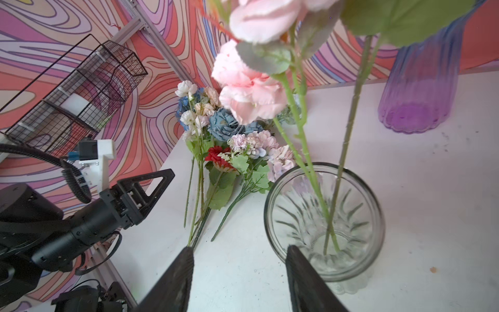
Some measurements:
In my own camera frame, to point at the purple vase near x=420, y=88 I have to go up.
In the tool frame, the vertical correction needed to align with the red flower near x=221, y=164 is 11 cm down.
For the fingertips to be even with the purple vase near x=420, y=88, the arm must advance 24 cm.
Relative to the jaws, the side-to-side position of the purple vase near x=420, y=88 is 30 cm right.
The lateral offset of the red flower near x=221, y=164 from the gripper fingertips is 4 cm left.
